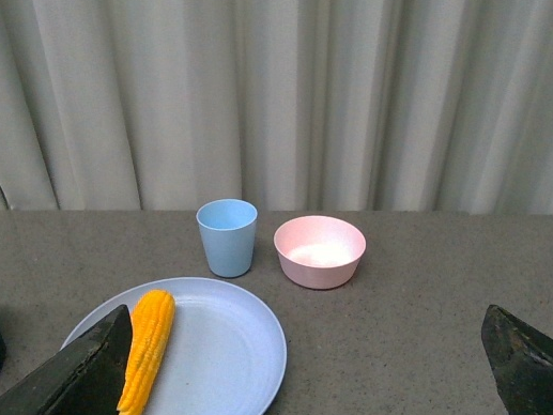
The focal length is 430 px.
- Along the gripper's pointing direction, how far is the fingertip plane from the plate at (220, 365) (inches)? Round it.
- 9 in.
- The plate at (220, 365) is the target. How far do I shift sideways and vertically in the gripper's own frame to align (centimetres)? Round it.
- 5 cm left and 27 cm down.
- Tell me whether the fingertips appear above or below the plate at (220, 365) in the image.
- Above.
